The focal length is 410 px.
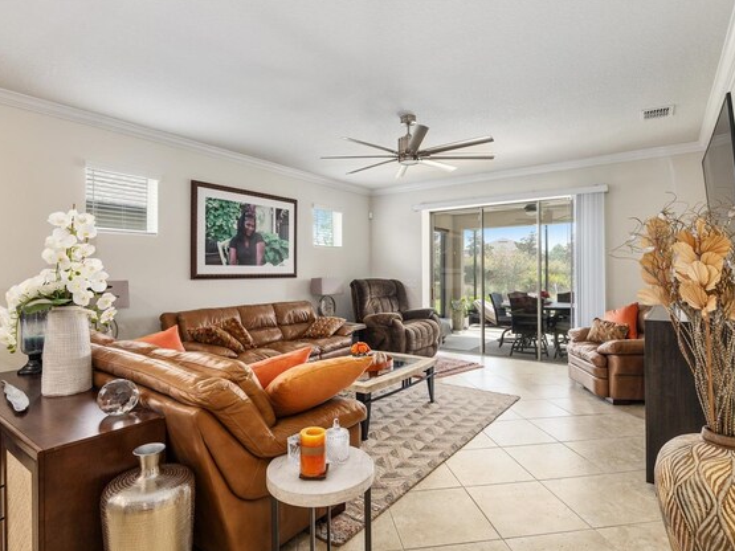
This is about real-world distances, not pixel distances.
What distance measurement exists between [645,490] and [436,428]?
4.70ft

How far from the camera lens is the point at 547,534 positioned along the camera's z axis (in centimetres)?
204

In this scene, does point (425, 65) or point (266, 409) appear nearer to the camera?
point (266, 409)

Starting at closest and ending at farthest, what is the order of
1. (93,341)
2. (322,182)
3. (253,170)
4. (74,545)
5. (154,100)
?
(74,545)
(93,341)
(154,100)
(253,170)
(322,182)

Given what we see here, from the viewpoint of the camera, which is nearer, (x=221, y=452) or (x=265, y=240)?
(x=221, y=452)

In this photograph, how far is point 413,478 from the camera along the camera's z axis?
2569 mm

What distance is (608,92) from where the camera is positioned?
3.35 m

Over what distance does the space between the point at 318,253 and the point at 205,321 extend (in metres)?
2.31

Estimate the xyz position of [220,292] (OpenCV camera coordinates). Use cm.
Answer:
(-176, 20, 493)

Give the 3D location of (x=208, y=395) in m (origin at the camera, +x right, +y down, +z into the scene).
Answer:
(-0.59, 0.44, 1.52)

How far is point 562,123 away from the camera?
4.08m

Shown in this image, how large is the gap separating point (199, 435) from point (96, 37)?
2.54 meters

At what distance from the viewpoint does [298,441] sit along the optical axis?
5.10 ft

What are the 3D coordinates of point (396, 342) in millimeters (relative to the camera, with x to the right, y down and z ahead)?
(375, 860, 5292)

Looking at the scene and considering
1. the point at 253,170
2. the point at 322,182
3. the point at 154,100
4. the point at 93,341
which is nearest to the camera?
the point at 93,341

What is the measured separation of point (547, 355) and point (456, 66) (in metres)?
4.49

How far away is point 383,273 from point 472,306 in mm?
1618

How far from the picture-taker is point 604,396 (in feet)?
13.3

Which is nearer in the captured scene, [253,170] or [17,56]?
[17,56]

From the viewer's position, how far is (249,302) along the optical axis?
17.3 ft

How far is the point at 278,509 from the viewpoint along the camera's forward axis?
5.80ft

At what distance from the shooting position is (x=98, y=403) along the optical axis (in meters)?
1.61

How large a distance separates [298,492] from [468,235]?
570 cm
